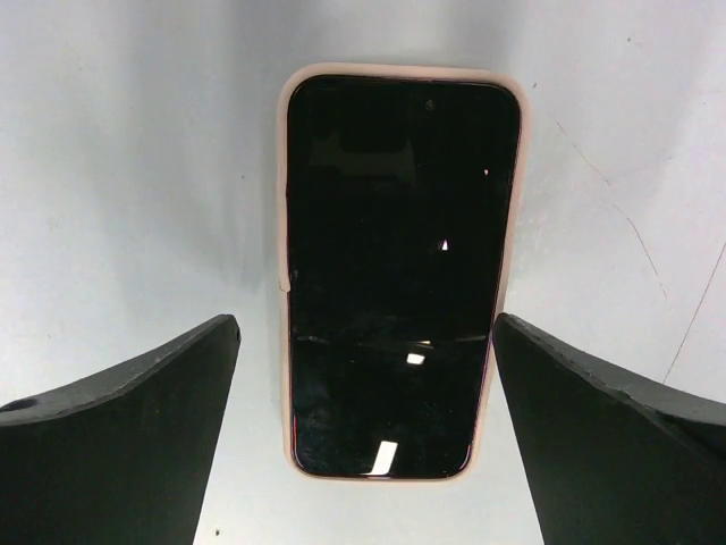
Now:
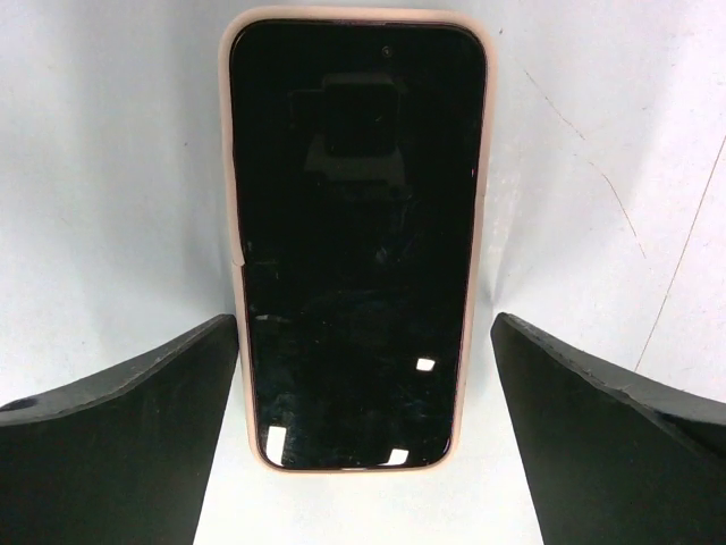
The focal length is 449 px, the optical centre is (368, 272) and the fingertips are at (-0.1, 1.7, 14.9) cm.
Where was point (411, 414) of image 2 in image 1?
[434, 430]
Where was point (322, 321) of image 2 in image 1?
[358, 344]
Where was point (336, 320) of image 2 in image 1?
[371, 343]
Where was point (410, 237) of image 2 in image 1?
[441, 270]
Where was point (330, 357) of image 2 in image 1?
[363, 375]
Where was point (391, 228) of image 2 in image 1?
[426, 263]
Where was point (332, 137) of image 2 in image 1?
[374, 179]
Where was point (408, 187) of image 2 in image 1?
[443, 225]
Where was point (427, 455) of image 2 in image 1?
[447, 468]
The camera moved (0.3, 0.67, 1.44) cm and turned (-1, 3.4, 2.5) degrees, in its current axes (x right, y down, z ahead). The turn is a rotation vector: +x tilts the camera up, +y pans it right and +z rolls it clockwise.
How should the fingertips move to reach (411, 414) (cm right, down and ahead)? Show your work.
In image 1: (434, 430)
Lens distortion: small
With the camera's turn undone = (434, 430) rotated by (1, -3.4, -2.5) degrees = (413, 418)
Parallax in y = 418 - 414 = 4 px, too small to triangulate
Depth ≈ 16.2 cm
Right of the camera = (x - centre x) × depth / focal length = (411 - 368) × 16.2 / 449 = 1.6 cm
Down from the camera = (y - centre y) × depth / focal length = (414 - 272) × 16.2 / 449 = 5.1 cm
Offset = (right, down, depth) - fingertips = (1.6, 5.1, 16.2) - (-0.1, 1.7, 14.9) = (1.7, 3.4, 1.3) cm
If I closed now, would that point be between the fingertips? no
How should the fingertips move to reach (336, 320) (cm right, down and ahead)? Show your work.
In image 1: (371, 343)
Lens distortion: small, but the point shifts too little to triangulate reliably
Depth ≈ 14.9 cm
Right of the camera = (x - centre x) × depth / focal length = (336 - 368) × 14.9 / 449 = -1.1 cm
Down from the camera = (y - centre y) × depth / focal length = (320 - 272) × 14.9 / 449 = 1.6 cm
Offset = (right, down, depth) - fingertips = (-1.1, 1.6, 14.9) - (-0.1, 1.7, 14.9) = (-1.0, -0.1, 0.0) cm
If I closed now, would that point be between the fingertips? yes
